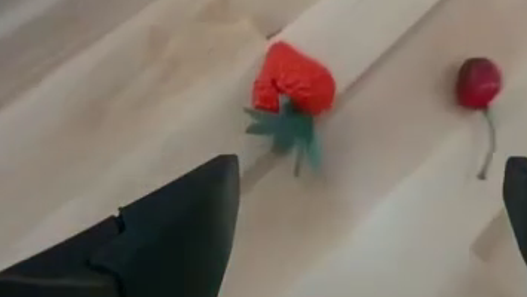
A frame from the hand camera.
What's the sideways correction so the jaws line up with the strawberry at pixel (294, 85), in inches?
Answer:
Roughly 1.0in left.
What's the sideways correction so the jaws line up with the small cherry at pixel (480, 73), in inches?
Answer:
Roughly 2.2in right.
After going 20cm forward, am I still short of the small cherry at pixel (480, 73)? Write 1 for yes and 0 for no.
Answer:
0
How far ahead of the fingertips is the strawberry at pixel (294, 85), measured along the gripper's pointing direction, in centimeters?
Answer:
Approx. 7.8cm.
